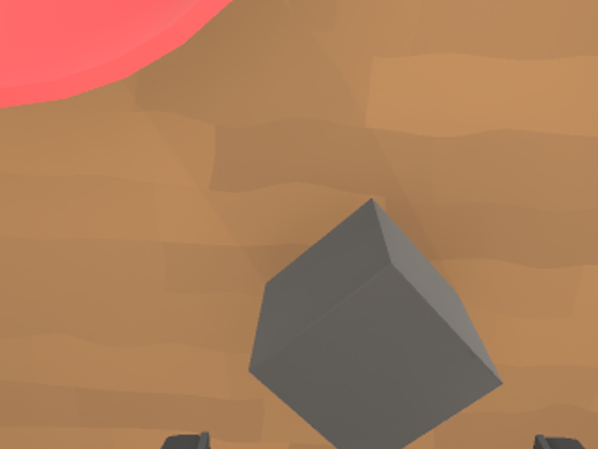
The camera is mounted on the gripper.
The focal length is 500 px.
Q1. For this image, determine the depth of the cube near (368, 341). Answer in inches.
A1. 3.5 in.

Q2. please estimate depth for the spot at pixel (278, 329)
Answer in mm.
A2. 97 mm.

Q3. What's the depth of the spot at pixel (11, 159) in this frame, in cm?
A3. 11.3 cm.

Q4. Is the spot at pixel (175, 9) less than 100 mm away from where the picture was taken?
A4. Yep.

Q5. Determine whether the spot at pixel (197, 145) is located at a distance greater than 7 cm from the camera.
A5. Yep.

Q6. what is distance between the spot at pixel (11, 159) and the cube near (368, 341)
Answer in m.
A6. 0.087 m.

